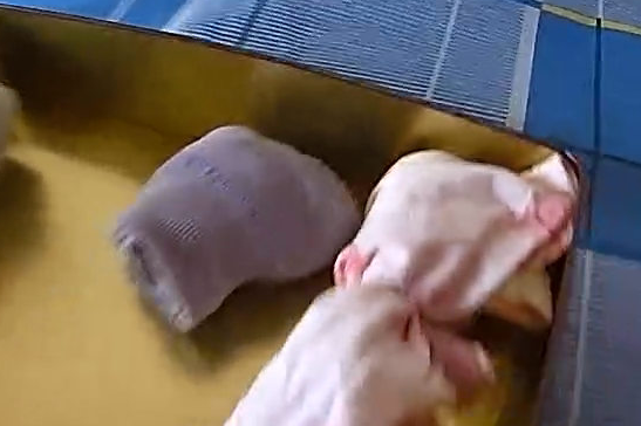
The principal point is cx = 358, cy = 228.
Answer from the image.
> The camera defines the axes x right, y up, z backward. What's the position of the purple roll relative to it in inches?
(-1.4, 0.5, -9.0)
